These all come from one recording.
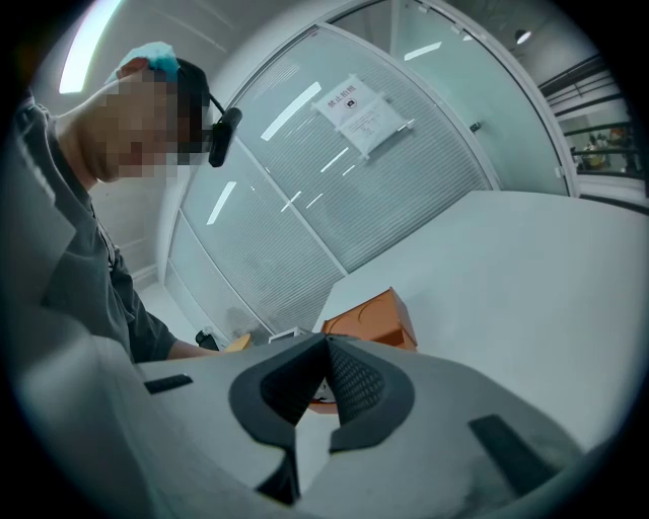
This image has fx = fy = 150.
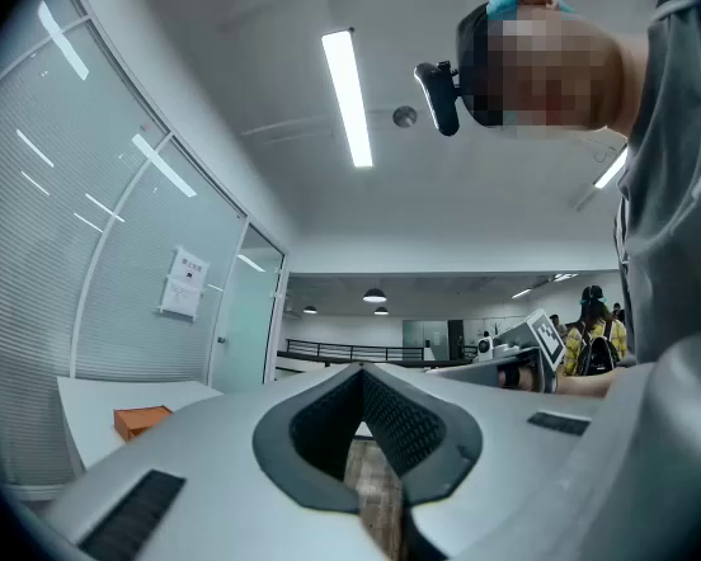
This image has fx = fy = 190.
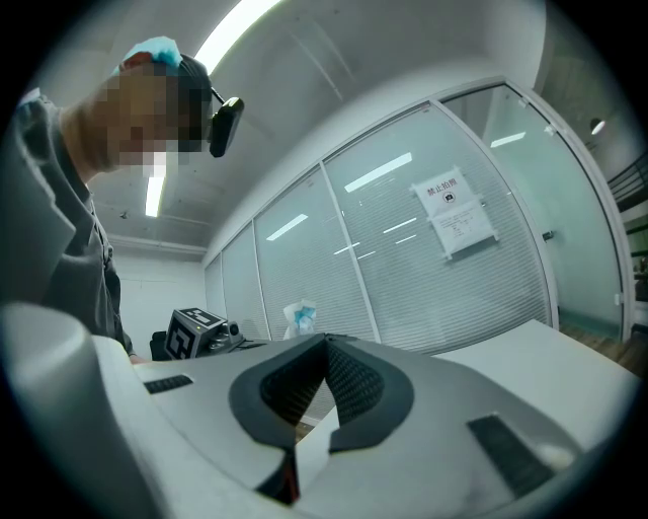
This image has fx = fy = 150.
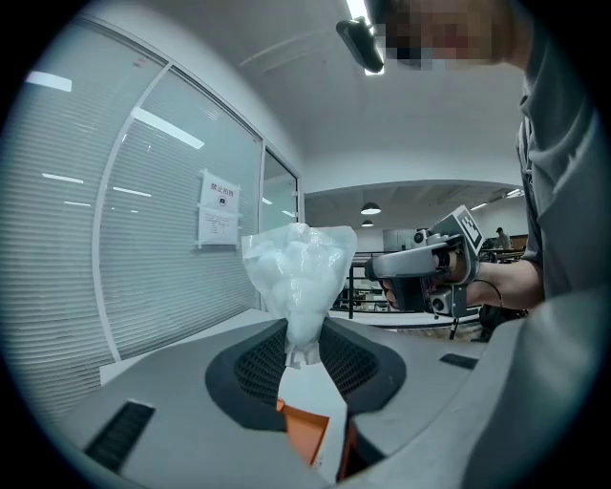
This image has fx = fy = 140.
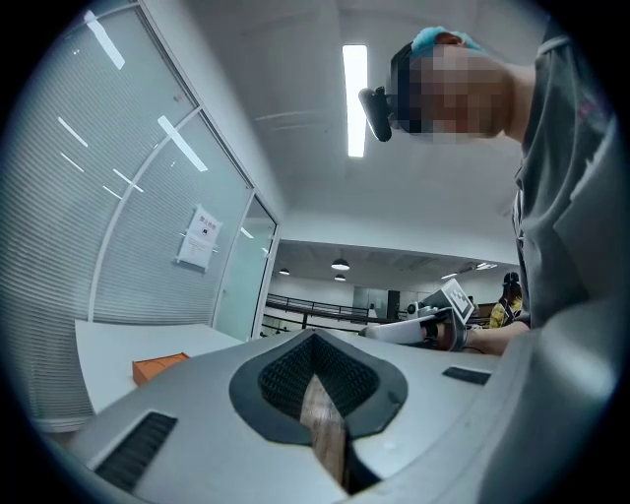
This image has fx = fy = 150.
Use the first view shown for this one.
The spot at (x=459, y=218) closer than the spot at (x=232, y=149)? yes
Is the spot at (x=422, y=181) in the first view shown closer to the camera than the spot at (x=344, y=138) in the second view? yes
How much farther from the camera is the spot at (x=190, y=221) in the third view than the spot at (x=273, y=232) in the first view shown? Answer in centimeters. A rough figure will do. 142 centimeters
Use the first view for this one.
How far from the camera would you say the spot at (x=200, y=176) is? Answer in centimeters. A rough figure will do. 110 centimeters
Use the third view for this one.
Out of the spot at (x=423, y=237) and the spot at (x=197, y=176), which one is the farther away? the spot at (x=197, y=176)
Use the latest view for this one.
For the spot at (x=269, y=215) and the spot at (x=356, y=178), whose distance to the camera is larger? the spot at (x=356, y=178)
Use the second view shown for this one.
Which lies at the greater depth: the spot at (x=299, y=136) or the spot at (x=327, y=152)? the spot at (x=327, y=152)
